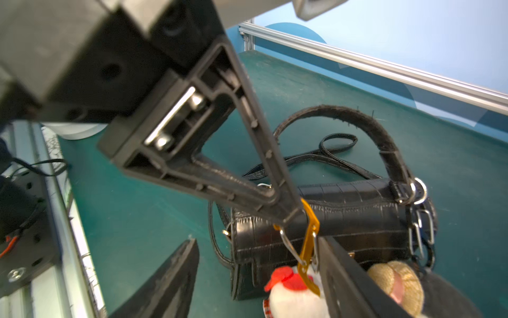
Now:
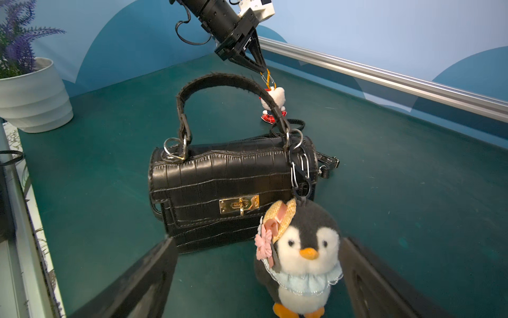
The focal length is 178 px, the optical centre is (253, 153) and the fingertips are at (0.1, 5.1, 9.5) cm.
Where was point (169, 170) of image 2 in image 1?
[257, 226]
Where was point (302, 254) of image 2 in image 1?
out of view
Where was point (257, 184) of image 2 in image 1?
[357, 241]
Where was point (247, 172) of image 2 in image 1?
[348, 229]
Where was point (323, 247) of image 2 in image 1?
out of view
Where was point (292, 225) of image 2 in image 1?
[425, 314]
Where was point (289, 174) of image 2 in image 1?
[403, 234]
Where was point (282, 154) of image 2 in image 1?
[393, 207]
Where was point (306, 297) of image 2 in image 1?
out of view
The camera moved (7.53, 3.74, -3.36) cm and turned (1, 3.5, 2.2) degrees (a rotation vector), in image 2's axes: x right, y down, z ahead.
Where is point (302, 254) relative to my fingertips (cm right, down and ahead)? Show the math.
Match in image 1: out of view, so can't triangulate
Depth by eye ≈ 14.8 cm
Right of the camera ≈ 4.1 cm
Down from the camera ≈ 7.9 cm
Offset = (right, down, depth) − fingertips = (4.1, 7.9, 14.8) − (0.1, 5.1, 9.5) = (4.0, 2.8, 5.3) cm
Would the fingertips close on that exact spot? no
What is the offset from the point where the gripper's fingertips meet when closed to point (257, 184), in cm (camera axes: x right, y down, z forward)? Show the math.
Match in image 1: (357, 241)
Lens distortion: small
Without the rotation = (357, 241) rotated by (-1, -3.5, -2.2) degrees = (347, 238)
Parallax in x = 347 − 257 = 90 px
Pixels from centre = 347 − 253 = 94 px
Depth = (focal length × move right − pixels from centre × move ahead) ÷ parallax = (178 × 7.53 − 94 × (-3.36)) ÷ 90 = (1340.34 − (-315.84)) ÷ 90 = 1656.18 ÷ 90 = 18.4 cm
Right of the camera ≈ 0.5 cm
Down from the camera ≈ 3.0 cm
Offset = (right, down, depth) − fingertips = (0.5, 3.0, 18.4) − (0.1, 5.1, 9.5) = (0.4, -2.1, 8.9) cm
Would the fingertips close on that exact spot? no
